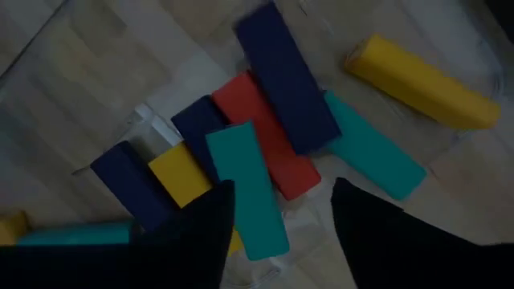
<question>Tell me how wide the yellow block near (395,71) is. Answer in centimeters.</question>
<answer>2.2 cm</answer>
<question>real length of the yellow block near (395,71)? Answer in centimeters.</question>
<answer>7.6 cm</answer>
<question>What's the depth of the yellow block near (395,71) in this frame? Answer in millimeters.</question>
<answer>124 mm</answer>
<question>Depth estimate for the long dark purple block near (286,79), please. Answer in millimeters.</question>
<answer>125 mm</answer>
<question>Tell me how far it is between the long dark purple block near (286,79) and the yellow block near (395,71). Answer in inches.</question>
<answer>2.1 in</answer>
